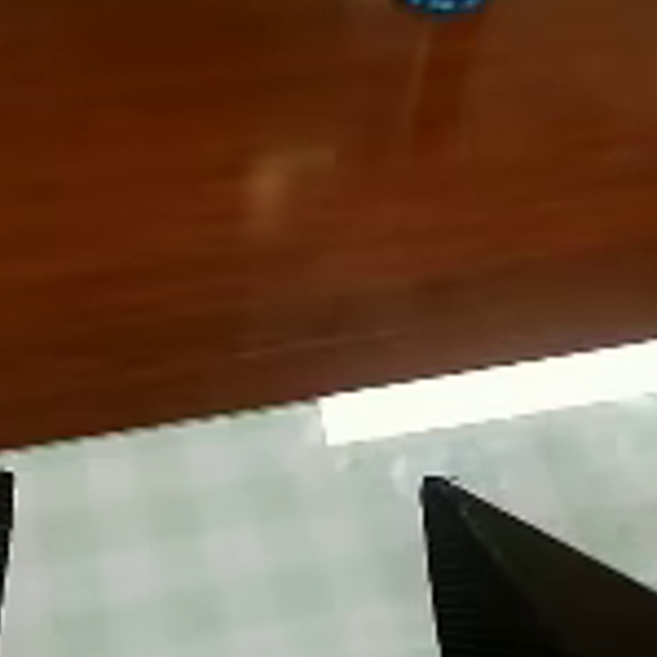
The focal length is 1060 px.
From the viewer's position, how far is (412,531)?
0.78 meters

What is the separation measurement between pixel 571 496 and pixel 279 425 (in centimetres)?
22.7

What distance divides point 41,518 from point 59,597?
0.07 m

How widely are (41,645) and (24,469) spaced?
140 millimetres

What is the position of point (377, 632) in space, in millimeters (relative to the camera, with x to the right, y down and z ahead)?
(33, 210, 731)

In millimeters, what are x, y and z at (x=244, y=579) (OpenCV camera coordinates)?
(-59, 177, 742)

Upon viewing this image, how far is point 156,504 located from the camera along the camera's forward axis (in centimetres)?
77.0

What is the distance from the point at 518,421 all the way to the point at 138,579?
327 millimetres

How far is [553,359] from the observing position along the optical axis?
903 millimetres

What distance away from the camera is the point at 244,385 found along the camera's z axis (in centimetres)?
84.2

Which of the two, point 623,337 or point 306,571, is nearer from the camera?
point 306,571

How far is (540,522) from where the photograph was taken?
0.80 meters

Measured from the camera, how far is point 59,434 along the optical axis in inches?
31.33

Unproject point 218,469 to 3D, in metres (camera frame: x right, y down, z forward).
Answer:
(-0.083, 0.107, 0.796)

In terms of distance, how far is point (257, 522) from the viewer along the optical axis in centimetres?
77.1

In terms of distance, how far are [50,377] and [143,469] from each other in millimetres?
113

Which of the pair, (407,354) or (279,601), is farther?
(407,354)

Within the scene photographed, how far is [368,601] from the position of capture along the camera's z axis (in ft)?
2.44

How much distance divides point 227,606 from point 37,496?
0.16m

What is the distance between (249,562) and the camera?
751 mm

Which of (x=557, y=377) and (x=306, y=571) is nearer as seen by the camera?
(x=306, y=571)
